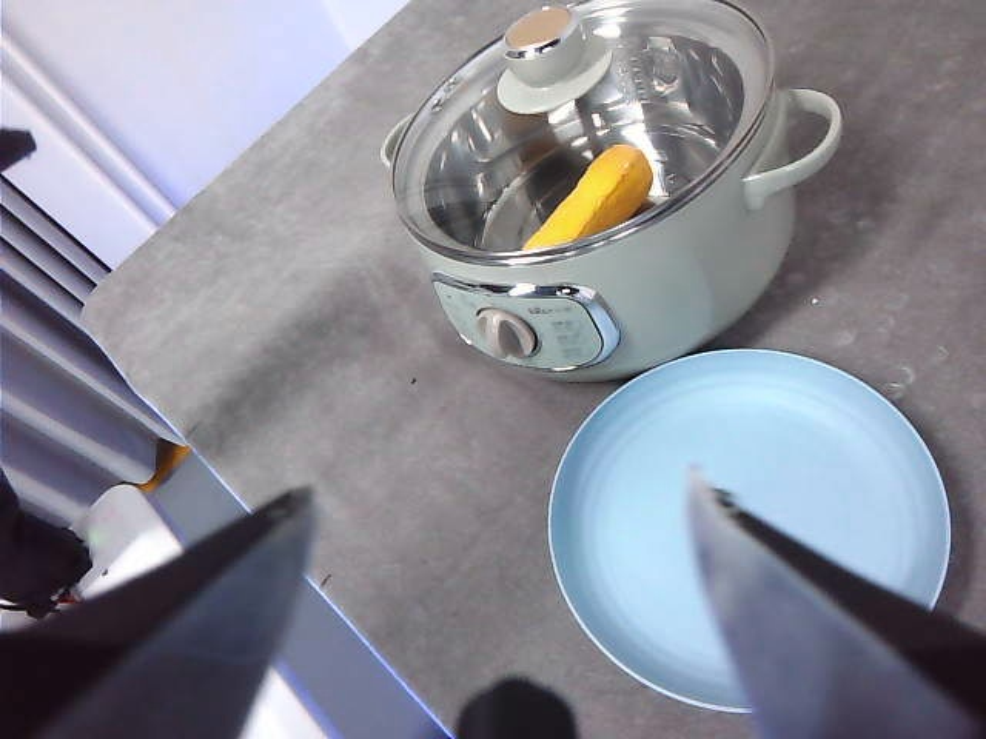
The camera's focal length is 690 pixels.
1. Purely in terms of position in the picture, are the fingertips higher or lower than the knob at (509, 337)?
The fingertips are lower in the picture.
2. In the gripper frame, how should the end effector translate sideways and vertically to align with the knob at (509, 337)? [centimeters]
To center the knob at (509, 337) on the tool axis, the gripper moves 0.3 cm right and 6.0 cm down.
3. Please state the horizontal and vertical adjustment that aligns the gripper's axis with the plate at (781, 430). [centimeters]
It's 16.1 cm right and 10.8 cm down in the gripper's frame.
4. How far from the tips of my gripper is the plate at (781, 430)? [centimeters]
Close to 31.5 cm.
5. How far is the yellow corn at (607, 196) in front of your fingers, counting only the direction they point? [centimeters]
Roughly 35.1 cm ahead of the tips.
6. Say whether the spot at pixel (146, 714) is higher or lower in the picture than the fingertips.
In the picture, the spot at pixel (146, 714) appears lower than the fingertips.
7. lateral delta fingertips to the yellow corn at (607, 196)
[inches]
Should be 2.7 in right.
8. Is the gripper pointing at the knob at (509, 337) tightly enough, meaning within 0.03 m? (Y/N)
N.
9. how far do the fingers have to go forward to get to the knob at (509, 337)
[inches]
Still 10.8 in.
